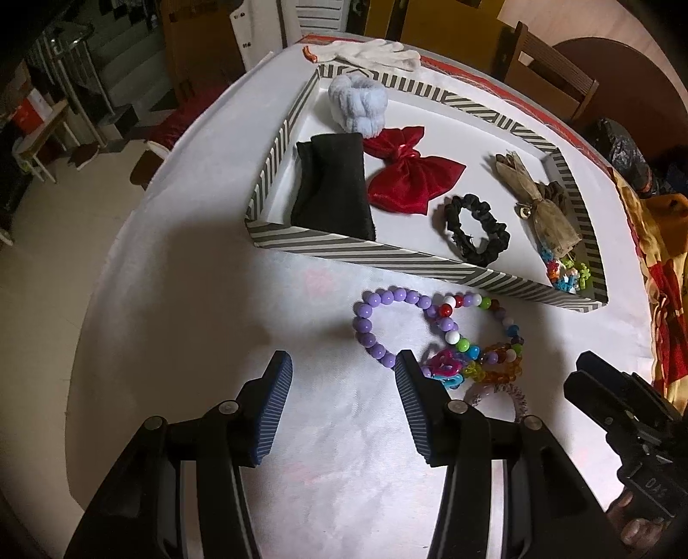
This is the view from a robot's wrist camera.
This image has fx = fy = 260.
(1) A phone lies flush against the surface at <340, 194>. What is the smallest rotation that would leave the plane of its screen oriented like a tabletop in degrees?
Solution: about 9 degrees
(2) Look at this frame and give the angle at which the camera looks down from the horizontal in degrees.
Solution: about 69 degrees
